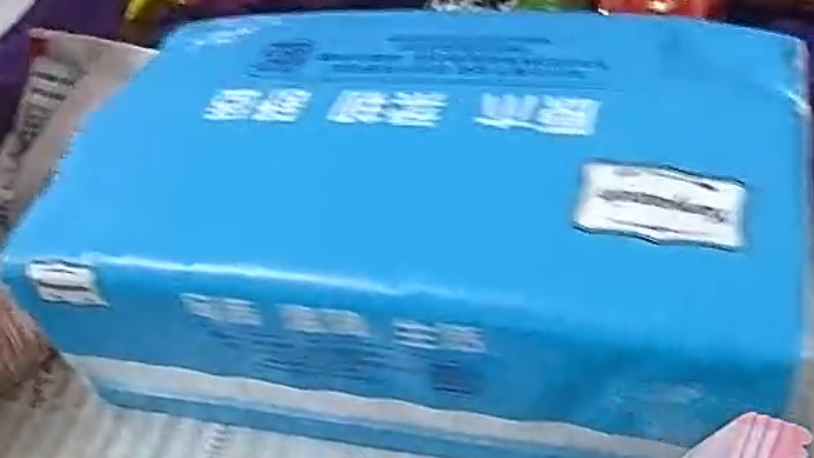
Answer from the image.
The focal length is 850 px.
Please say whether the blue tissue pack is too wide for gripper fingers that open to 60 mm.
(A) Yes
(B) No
A
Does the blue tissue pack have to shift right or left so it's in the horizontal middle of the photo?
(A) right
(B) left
B
